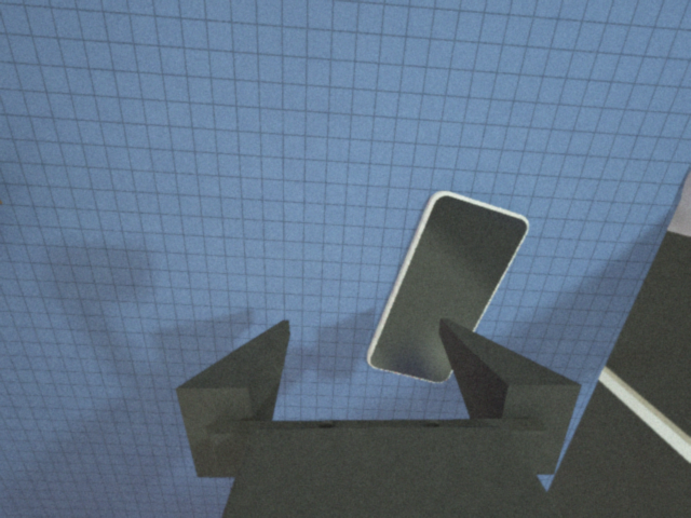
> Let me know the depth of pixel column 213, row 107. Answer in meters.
Maybe 0.189 m.
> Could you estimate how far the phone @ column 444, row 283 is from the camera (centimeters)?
It's 22.5 cm away.
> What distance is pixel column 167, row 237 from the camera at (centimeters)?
About 21.9 cm from the camera.
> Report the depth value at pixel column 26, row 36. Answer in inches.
Maybe 6.9 in.
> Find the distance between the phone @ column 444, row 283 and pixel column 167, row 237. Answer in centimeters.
Approximately 20.7 cm.
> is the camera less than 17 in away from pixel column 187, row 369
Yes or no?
yes
